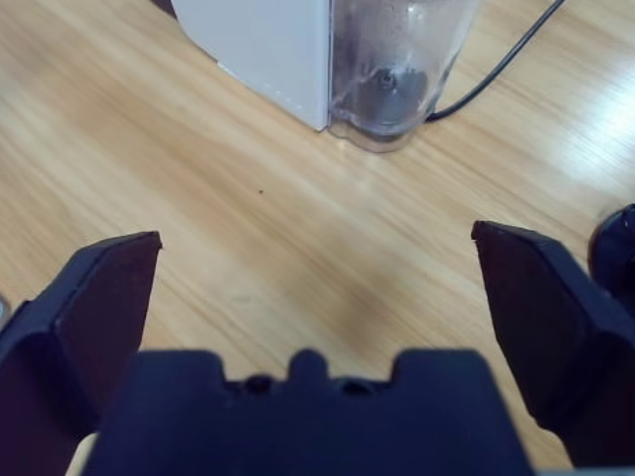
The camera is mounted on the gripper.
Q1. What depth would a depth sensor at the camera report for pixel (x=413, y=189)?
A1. Around 34.2 centimetres.

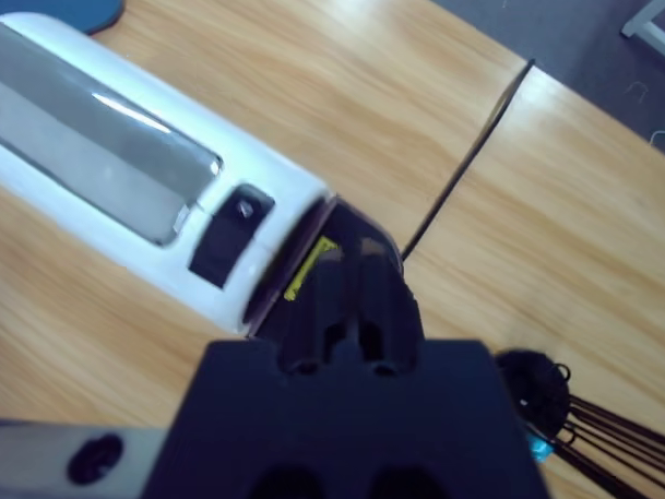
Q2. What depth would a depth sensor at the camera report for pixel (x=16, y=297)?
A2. Around 36.2 centimetres.

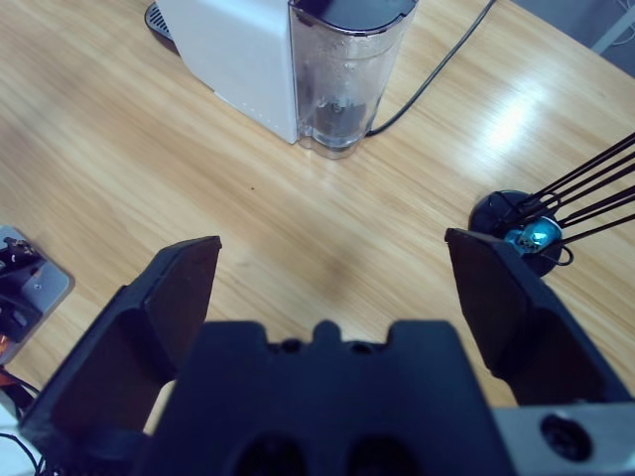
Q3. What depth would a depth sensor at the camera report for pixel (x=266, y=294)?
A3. Around 32.0 centimetres.

